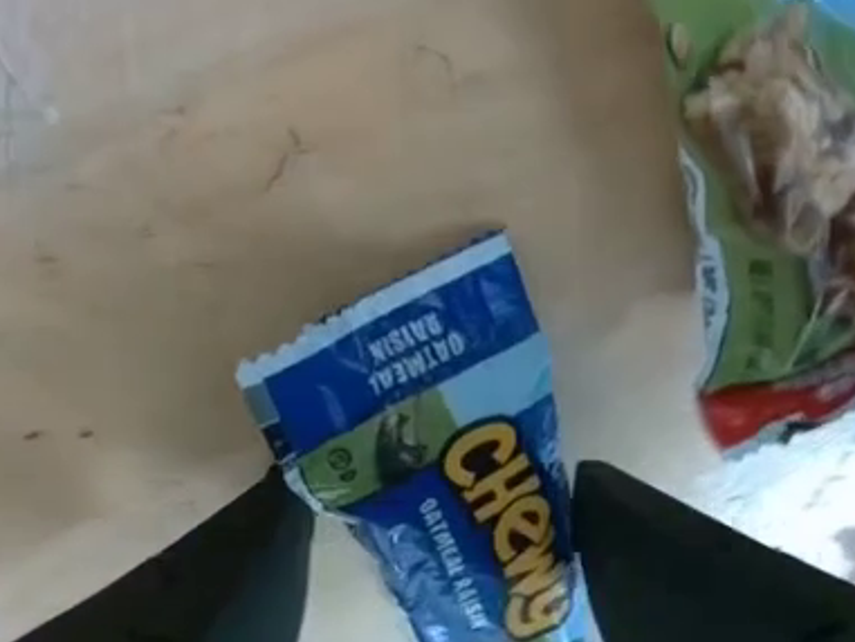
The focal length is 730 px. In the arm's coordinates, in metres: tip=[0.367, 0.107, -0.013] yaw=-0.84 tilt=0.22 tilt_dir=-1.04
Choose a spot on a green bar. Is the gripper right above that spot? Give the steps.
Green bar: at (817, 225)
Where the gripper would land: (457, 500)
Error right in the picture: about 0.035 m
Error up in the picture: about 0.044 m
Picture right, in the arm's axes = (cos(yaw), sin(yaw)) = (cos(-0.84), sin(-0.84)) = (0.667, -0.745)
Picture up, in the arm's axes = (-sin(yaw), cos(yaw)) = (0.745, 0.667)
Move = error right * picture right + error up * picture up = 0.035 * (0.667, -0.745) + 0.044 * (0.745, 0.667) = (0.056, 0.003) m
Target = tip + move = (0.367, 0.107) + (0.056, 0.003) = (0.423, 0.110) m
Length of the move = sqrt(0.056^2 + 0.003^2) = 0.056 m
Lined up (within 0.02 m)? 0.056 >= 0.02, so no
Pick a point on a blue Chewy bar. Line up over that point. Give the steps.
Blue Chewy bar: at (438, 517)
Where the gripper would land: (457, 500)
Error right in the picture: about -0.008 m
Error up in the picture: about 0.012 m (as if seen from straight overhead; perspective puts the point's pixel below the landing spot)
Picture right, in the arm's axes = (cos(yaw), sin(yaw)) = (cos(-0.84), sin(-0.84)) = (0.667, -0.745)
Picture up, in the arm's axes = (-sin(yaw), cos(yaw)) = (0.745, 0.667)
Move = error right * picture right + error up * picture up = -0.008 * (0.667, -0.745) + 0.012 * (0.745, 0.667) = (0.004, 0.014) m
Target = tip + move = (0.367, 0.107) + (0.004, 0.014) = (0.371, 0.121) m
Length of the move = sqrt(0.004^2 + 0.014^2) = 0.015 m
Lined up to begin with (within 0.02 m)? 0.015 < 0.02, so yes
